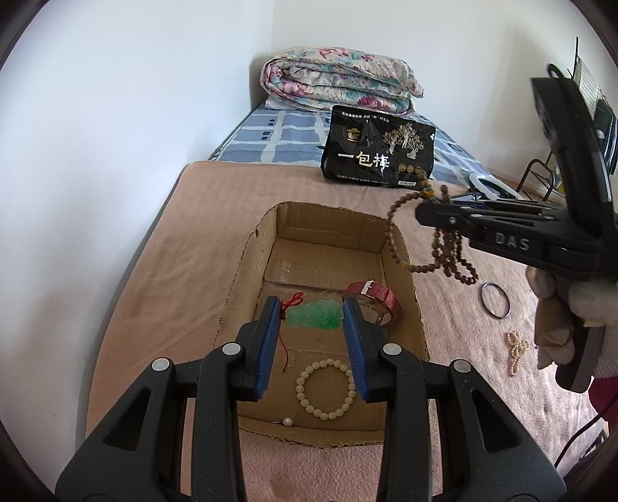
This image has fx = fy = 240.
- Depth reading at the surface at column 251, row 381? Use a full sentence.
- The camera's distance to the surface at column 251, row 381 comes out to 7 centimetres.
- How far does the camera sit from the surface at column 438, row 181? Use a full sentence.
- The estimated depth of the surface at column 438, row 181 from the camera is 54 centimetres.
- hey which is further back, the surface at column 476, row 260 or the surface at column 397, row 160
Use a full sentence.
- Of the surface at column 476, row 260 and the surface at column 397, row 160, the camera is farther from the surface at column 397, row 160.
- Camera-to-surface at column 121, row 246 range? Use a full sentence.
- The distance from the camera to the surface at column 121, row 246 is 27 centimetres.
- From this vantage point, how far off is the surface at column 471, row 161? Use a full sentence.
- The surface at column 471, row 161 has a depth from the camera of 80 centimetres.
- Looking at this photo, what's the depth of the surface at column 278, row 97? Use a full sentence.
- Seen from the camera, the surface at column 278, row 97 lies at a depth of 89 centimetres.
